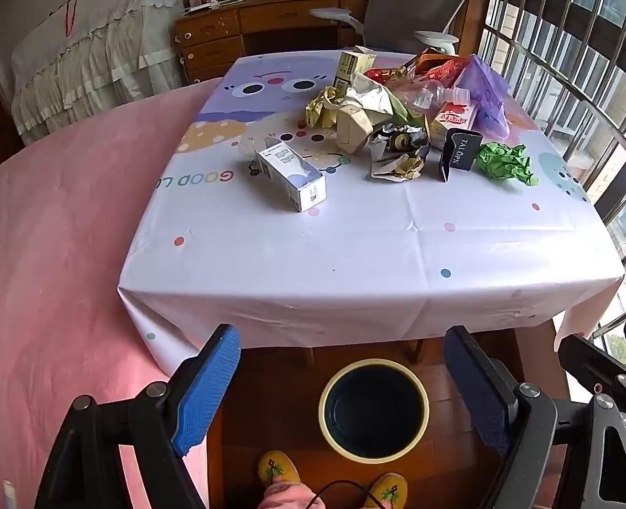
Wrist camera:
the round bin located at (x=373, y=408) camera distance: 77.5 centimetres
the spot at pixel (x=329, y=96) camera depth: 39.7 centimetres
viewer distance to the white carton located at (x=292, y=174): 31.5 centimetres
